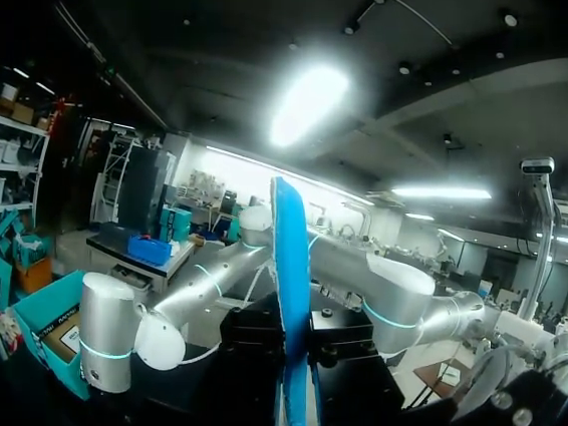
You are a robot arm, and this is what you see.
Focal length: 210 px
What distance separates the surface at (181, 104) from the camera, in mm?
2953 mm
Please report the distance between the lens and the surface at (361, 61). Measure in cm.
132.0 cm
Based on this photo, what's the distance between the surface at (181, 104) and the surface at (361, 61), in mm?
2957 mm
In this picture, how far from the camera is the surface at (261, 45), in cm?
143.2 cm
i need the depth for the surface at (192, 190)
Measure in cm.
391.8 cm
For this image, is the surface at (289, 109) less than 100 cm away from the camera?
no
